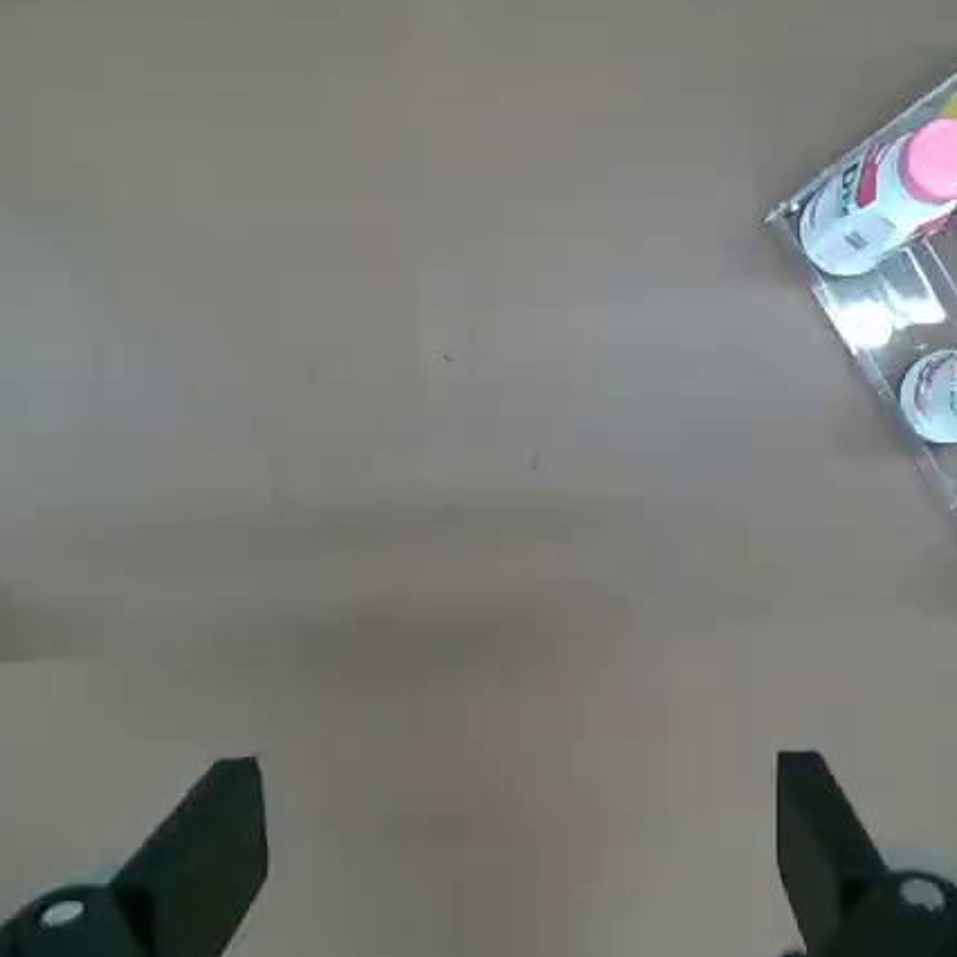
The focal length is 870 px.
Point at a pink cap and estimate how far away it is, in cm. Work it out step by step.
Position in the image: (944, 158)
Edge pixels: (942, 120), (942, 201)
Span in pixels = 201 - 120 = 81 px
Real span: about 3.8 cm
Distance = focal length * real span / span in pixels = 870 * 3.8 / 81 = 40.8 cm
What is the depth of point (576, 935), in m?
0.665
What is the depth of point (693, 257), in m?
0.624
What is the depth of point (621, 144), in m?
0.620
